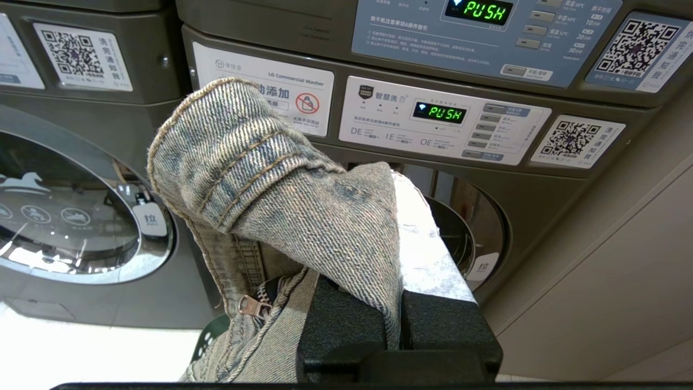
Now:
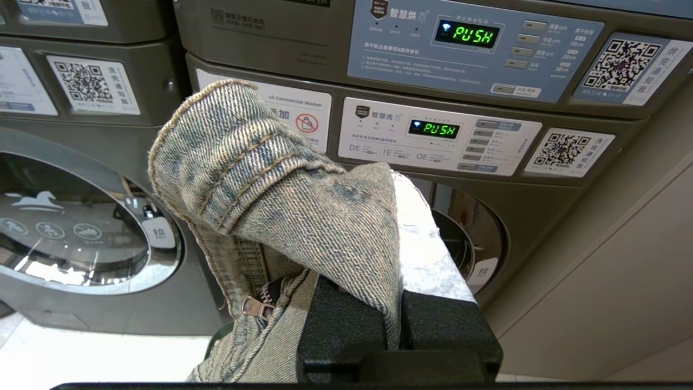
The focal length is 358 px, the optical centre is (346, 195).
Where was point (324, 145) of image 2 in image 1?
[324, 128]
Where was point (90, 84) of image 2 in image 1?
[80, 56]
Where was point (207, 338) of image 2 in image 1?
[197, 331]
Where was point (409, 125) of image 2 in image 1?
[413, 108]
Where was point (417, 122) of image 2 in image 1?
[422, 105]
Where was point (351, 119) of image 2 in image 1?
[354, 100]
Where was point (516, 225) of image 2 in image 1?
[519, 219]
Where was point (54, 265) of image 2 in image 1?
[39, 252]
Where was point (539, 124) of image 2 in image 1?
[548, 110]
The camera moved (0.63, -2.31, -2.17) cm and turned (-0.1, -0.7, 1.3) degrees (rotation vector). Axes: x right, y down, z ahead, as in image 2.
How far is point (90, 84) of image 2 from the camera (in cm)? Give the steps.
In image 1: (80, 56)
Lens distortion: small
Without the rotation = (80, 56) rotated by (0.1, 0.7, -1.3) degrees = (84, 63)
Parallax in y = 63 − 84 = -21 px
Pixels from centre = 63 − 195 = -132 px
Depth = (focal length × move down − pixels from centre × move ahead) / parallax = (358 × (-2.31) − (-132) × (-2.17)) / (-21) = (-826.98 − 286.44) / (-21) = -1113.42 / (-21) = 53.0 cm
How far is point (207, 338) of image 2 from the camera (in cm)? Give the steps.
In image 1: (197, 331)
Lens distortion: small
Without the rotation = (197, 331) rotated by (0.1, 0.7, -1.3) degrees = (205, 333)
Parallax in y = 333 − 338 = -5 px, too small to triangulate
Depth by eye ≈ 119.1 cm
